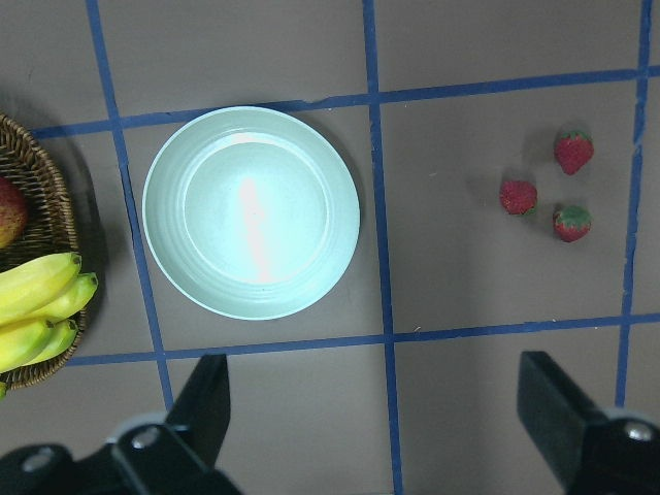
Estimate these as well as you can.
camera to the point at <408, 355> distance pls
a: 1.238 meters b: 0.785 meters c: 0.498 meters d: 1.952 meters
c
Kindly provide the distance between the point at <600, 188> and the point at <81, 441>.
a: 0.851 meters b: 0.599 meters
b
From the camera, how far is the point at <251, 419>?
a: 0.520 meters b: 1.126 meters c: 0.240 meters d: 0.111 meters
a
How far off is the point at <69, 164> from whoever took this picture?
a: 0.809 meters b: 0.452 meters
b
